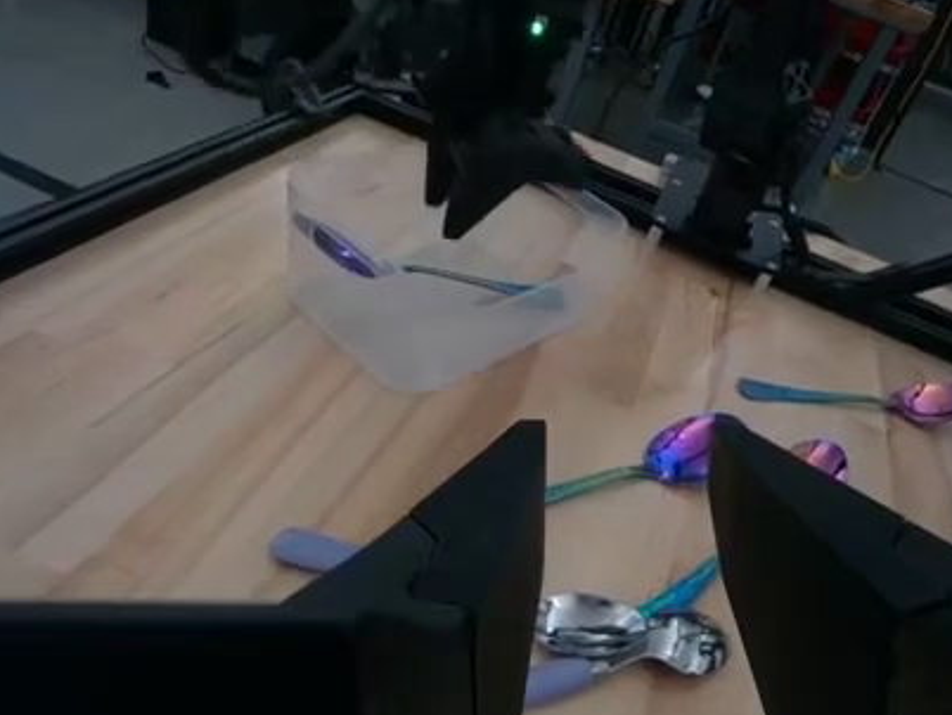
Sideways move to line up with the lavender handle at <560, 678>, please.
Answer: Left by 1.4 centimeters.
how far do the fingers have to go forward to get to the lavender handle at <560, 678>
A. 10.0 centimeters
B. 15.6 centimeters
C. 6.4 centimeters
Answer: B
